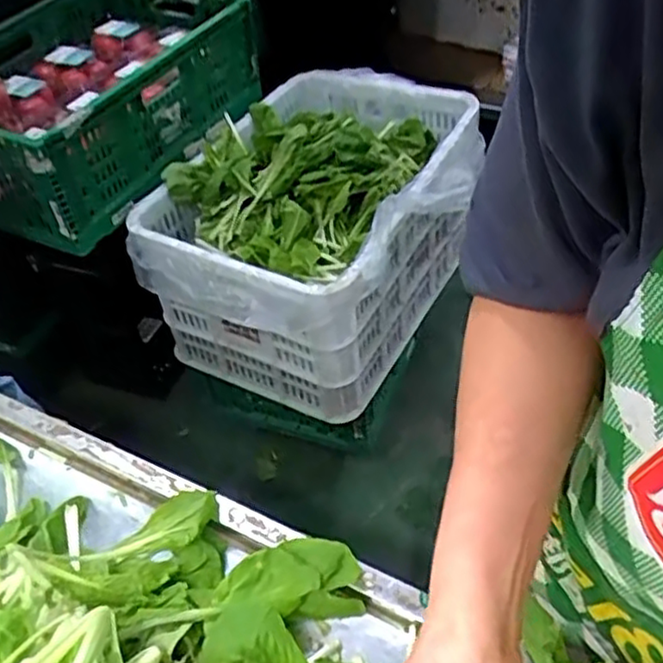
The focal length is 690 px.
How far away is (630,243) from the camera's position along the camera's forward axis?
0.978 ft

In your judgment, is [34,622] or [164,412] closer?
[34,622]

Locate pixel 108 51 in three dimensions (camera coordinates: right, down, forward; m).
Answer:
(-0.390, -0.490, 1.213)

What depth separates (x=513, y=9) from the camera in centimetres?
220.6

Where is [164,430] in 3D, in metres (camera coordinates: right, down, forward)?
(-0.393, 0.231, 1.628)

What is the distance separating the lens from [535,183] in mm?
312

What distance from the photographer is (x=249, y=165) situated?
1146 mm

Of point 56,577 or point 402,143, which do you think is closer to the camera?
point 56,577

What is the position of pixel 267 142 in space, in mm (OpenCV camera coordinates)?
(-106, -313, 1151)

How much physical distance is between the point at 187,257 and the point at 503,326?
0.75 metres

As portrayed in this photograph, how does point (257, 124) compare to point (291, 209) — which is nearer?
point (291, 209)

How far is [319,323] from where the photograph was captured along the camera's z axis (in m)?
1.02

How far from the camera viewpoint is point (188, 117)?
4.061ft

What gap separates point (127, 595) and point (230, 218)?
29.78 inches

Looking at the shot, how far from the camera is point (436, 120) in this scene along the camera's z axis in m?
1.30

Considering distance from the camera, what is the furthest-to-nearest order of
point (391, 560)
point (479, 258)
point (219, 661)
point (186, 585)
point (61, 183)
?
point (391, 560) > point (61, 183) > point (186, 585) > point (219, 661) > point (479, 258)

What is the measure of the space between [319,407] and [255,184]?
0.41 meters

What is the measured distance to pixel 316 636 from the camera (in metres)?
0.51

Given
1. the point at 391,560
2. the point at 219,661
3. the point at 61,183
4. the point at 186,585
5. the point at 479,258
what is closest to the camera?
the point at 479,258

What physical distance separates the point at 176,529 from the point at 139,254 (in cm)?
66.6

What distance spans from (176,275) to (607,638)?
0.78 metres

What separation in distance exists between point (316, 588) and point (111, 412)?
48.84 inches

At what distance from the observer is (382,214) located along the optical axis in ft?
3.29
